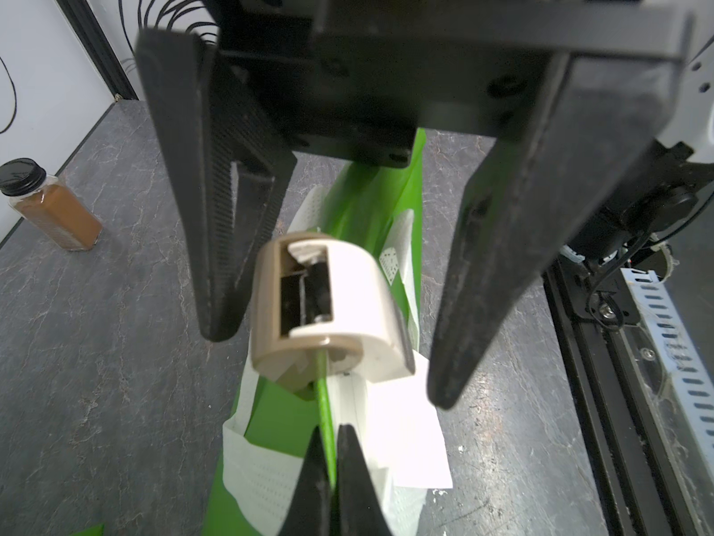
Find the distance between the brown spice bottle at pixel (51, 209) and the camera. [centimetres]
31.2
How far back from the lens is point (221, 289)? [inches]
3.5
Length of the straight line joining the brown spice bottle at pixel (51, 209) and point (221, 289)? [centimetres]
38.5
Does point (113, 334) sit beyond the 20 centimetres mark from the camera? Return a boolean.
true
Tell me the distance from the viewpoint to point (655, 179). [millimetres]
280
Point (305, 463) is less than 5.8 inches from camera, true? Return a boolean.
true
